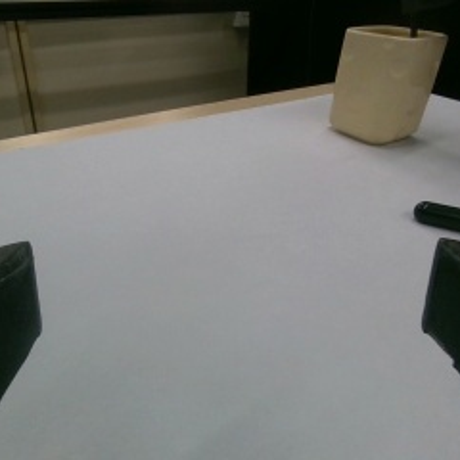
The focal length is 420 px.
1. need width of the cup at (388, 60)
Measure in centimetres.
9.6 centimetres
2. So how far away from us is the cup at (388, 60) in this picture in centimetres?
40.2 centimetres
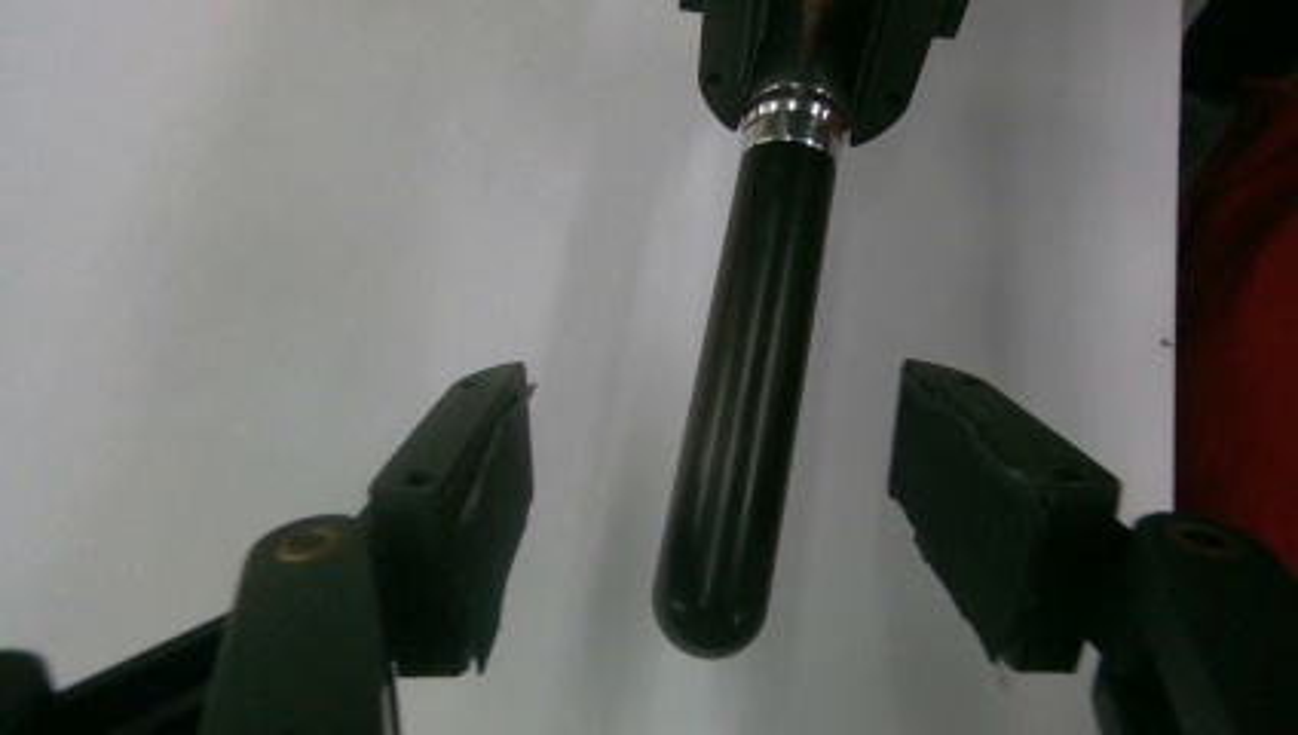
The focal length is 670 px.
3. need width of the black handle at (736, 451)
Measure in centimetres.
1.5 centimetres
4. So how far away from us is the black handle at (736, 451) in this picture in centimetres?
9.3 centimetres
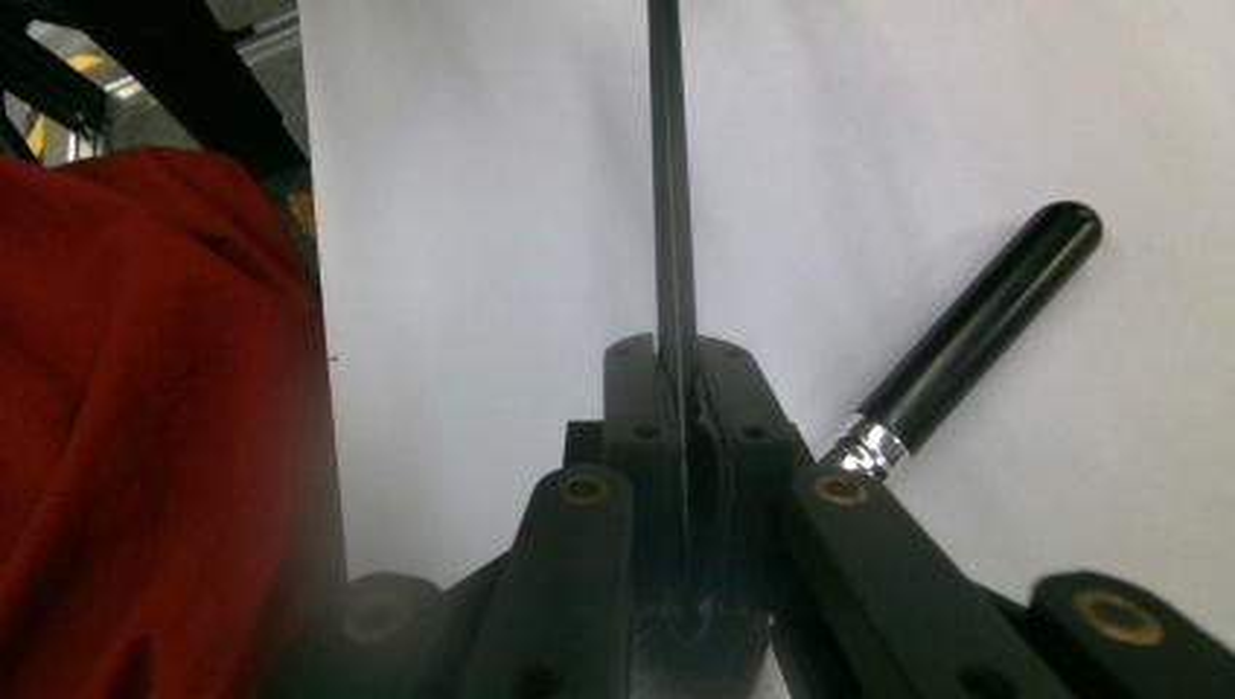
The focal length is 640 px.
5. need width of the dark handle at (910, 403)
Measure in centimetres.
1.5 centimetres
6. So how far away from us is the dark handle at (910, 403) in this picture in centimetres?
14.8 centimetres
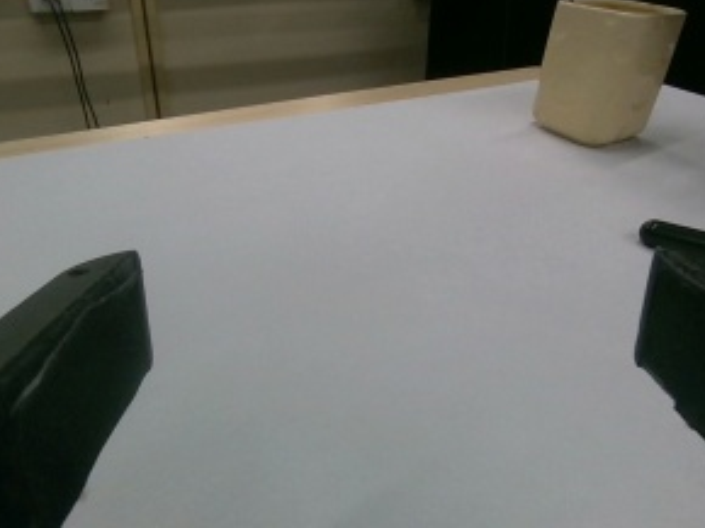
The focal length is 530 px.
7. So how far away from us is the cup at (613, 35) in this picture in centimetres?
40.2 centimetres
